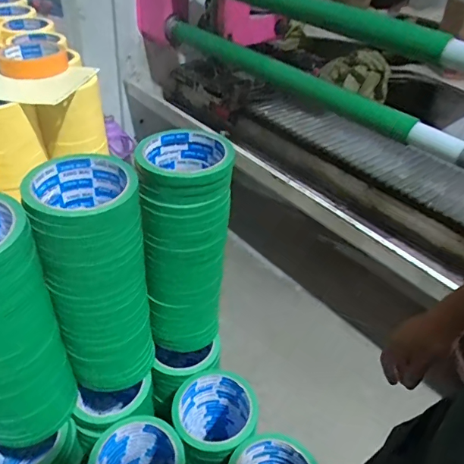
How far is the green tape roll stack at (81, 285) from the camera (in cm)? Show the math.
Edges: (76, 155), (99, 391)
Physical size ≈ 23.8 cm
Size in pixels = √((99 - 76)² + (391 - 155)²) = 237 px
Focal length ≈ 430 px
Distance from the camera = focal length · physical size / size in pixels = 430 · 23.8 / 237 = 43.2 cm
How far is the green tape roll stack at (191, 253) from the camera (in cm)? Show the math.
Edges: (184, 129), (184, 352)
Physical size ≈ 25.1 cm
Size in pixels = 352 - 129 = 223 px
Distance from the camera = focal length · physical size / size in pixels = 430 · 25.1 / 223 = 48.4 cm
